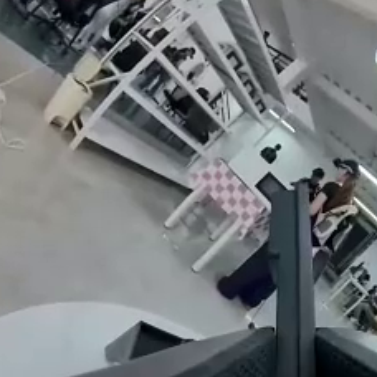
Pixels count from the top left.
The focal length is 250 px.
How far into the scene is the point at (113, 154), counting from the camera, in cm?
I'd say 267.8 centimeters.
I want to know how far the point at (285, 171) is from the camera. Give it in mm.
Estimated at 4728 millimeters.
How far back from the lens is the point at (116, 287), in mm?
I'd say 1317 millimeters.
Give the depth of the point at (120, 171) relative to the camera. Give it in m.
It's 2.507 meters away.
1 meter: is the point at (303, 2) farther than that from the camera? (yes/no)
Yes.
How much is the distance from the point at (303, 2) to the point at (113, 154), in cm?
That's roughly 283.3 centimeters.
